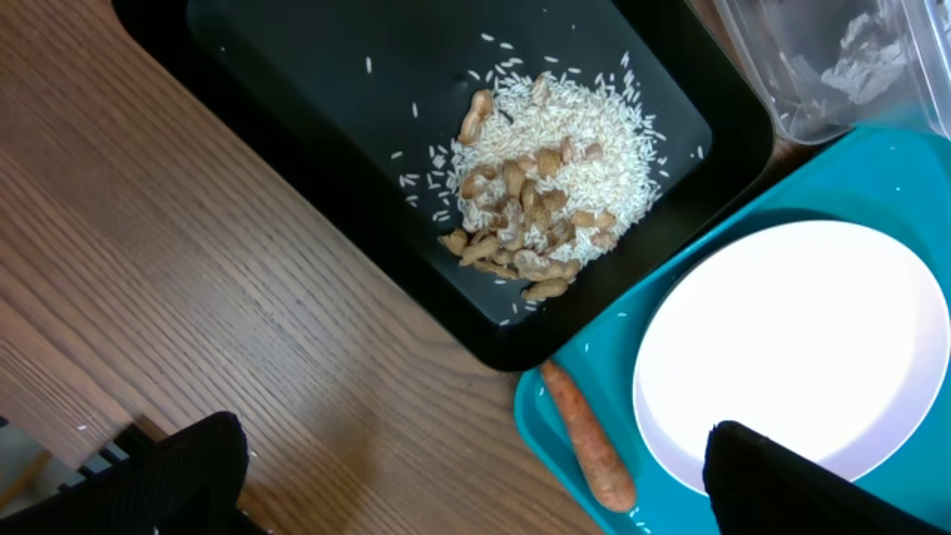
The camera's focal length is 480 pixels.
The black tray at <265, 57> would vanish from the frame earliest under a pan in which direction, right or left? right
Is the teal tray at <877, 183> less or more of a hazard to an arm working on the right side of the view than to one on the left? more
Should someone behind the camera, looking the same way, grab the teal tray at <877, 183> with their left or right hand if they want to reach across their body? left
Turn this picture through a full turn: is the white bowl at <797, 342> then on the left or right of it? right
